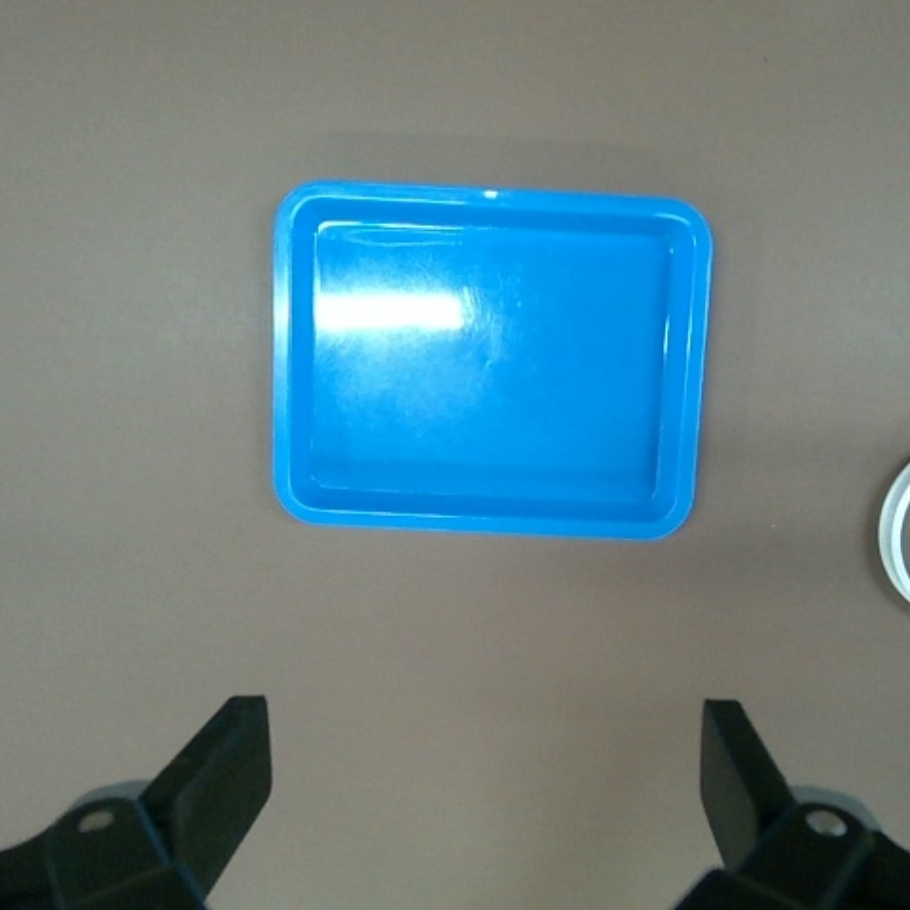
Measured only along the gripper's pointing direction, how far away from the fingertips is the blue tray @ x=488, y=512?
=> 43.1 centimetres
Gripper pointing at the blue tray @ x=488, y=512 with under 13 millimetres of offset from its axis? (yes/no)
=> no
